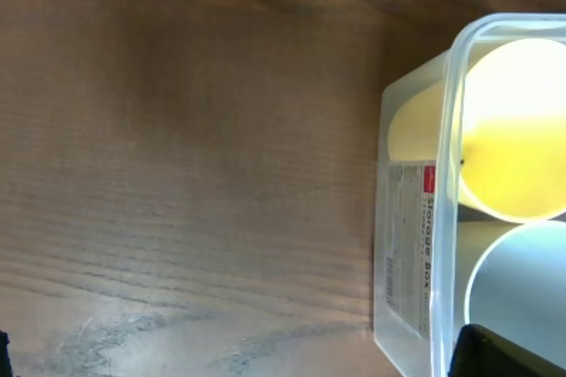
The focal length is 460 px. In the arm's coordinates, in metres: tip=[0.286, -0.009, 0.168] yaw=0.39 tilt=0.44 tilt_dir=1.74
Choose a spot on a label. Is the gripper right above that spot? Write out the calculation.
Label: at (407, 236)
Spot straight below the gripper: (190, 238)
Gap right in the picture ≈ 0.108 m
Gap up in the picture ≈ 0.007 m
Picture right, in the arm's axes = (cos(yaw), sin(yaw)) = (cos(0.39), sin(0.39)) = (0.925, 0.380)
Picture up, in the arm's axes = (-sin(yaw), cos(yaw)) = (-0.380, 0.925)
Move = gap right × picture right + gap up × picture up = 0.108 × (0.925, 0.380) + 0.007 × (-0.380, 0.925) = (0.097, 0.048) m
Target = tip + move = (0.286, -0.009) + (0.097, 0.048) = (0.383, 0.039) m
Length of the move = √(0.097² + 0.048²) = 0.108 m
Lined up (within 0.02 m)? 0.108 ≥ 0.02, so no
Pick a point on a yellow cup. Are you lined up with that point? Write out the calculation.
Yellow cup: at (536, 100)
Spot straight below the gripper: (190, 238)
Gap right in the picture ≈ 0.162 m
Gap up in the picture ≈ 0.074 m
Picture right, in the arm's axes = (cos(yaw), sin(yaw)) = (cos(0.39), sin(0.39)) = (0.925, 0.380)
Picture up, in the arm's axes = (-sin(yaw), cos(yaw)) = (-0.380, 0.925)
Move = gap right × picture right + gap up × picture up = 0.162 × (0.925, 0.380) + 0.074 × (-0.380, 0.925) = (0.122, 0.130) m
Target = tip + move = (0.286, -0.009) + (0.122, 0.130) = (0.408, 0.121) m
Length of the move = √(0.122² + 0.130²) = 0.178 m
Lined up (within 0.02 m)? 0.178 ≥ 0.02, so no
